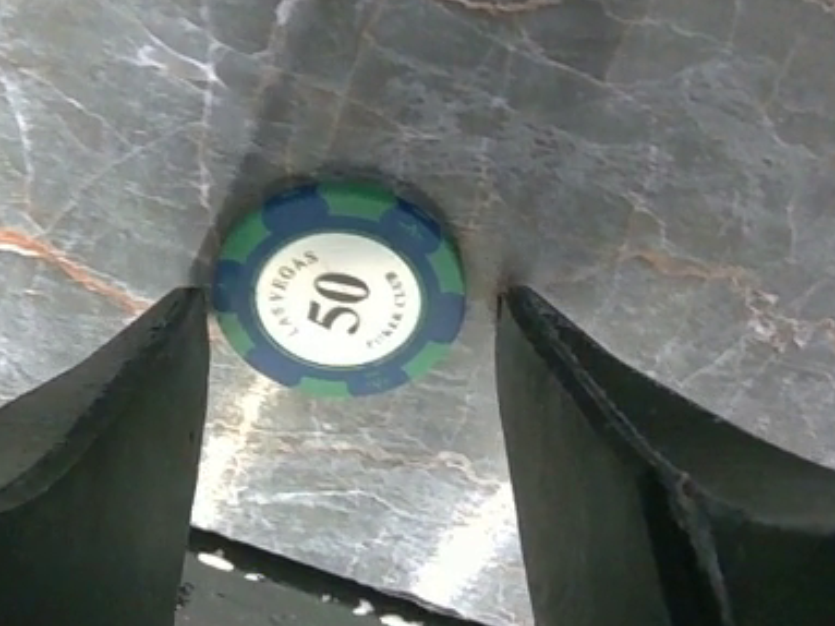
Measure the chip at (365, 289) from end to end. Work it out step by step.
Physical size ≈ 3.9 cm
Edge pixels: (214, 289), (463, 289)
Size in the image = 463 - 214 = 249 px
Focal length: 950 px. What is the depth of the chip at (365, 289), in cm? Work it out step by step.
Distance = focal length * physical size / size in the image = 950 * 3.9 / 249 = 14.9 cm
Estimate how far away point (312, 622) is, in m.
0.195
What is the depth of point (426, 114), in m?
0.135
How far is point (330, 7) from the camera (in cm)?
12.7
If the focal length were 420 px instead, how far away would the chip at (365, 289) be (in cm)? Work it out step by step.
Distance = focal length * physical size / size in the image = 420 * 3.9 / 249 = 6.6 cm
